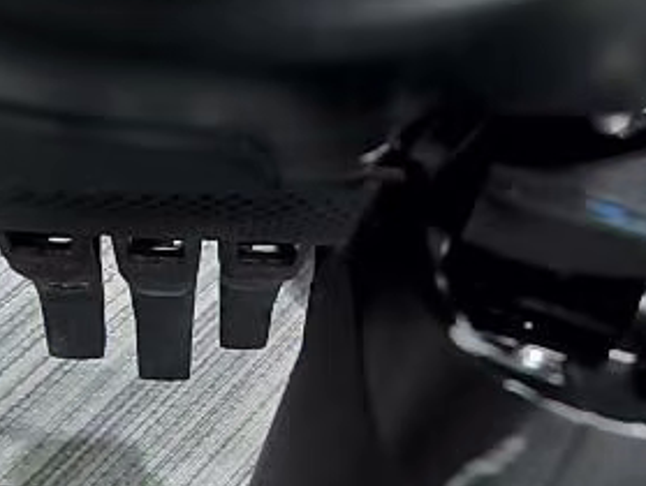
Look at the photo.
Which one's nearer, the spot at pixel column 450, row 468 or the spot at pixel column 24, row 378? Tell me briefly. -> I'd say the spot at pixel column 450, row 468.
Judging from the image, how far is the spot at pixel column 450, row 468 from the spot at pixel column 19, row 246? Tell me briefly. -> Just about 2.9 inches.
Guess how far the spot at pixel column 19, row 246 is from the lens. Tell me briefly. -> It's 4.2 inches away.
